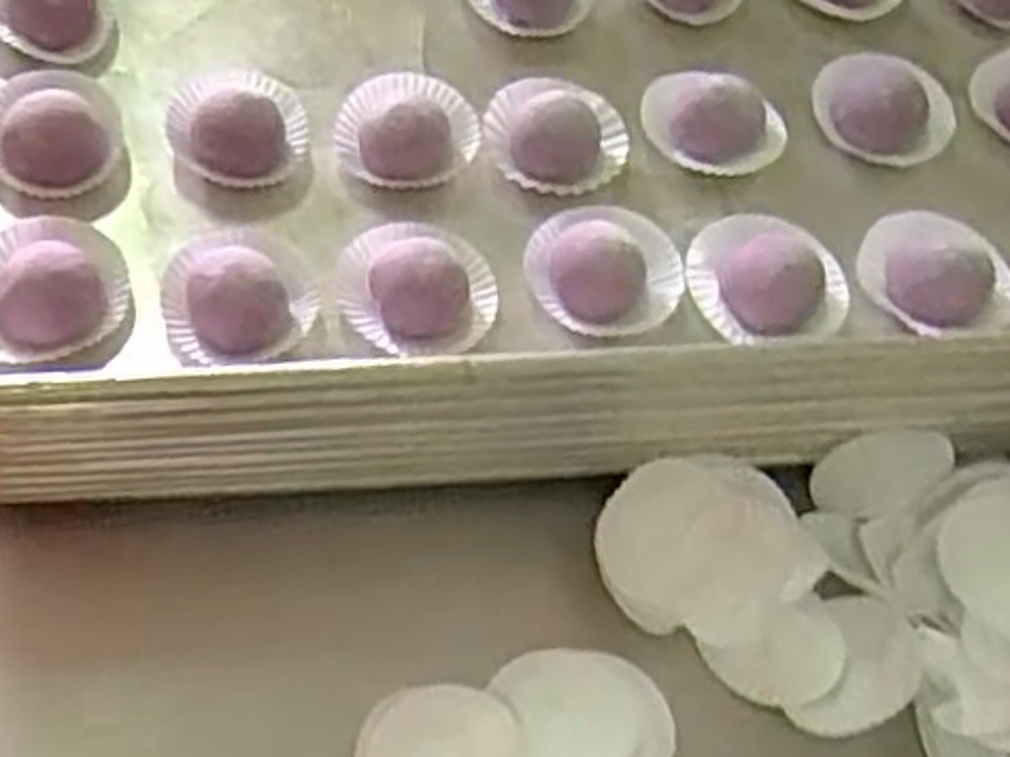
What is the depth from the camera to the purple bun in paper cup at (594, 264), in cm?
48.8
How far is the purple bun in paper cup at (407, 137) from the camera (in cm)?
51.4
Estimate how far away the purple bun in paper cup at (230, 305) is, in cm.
46.8
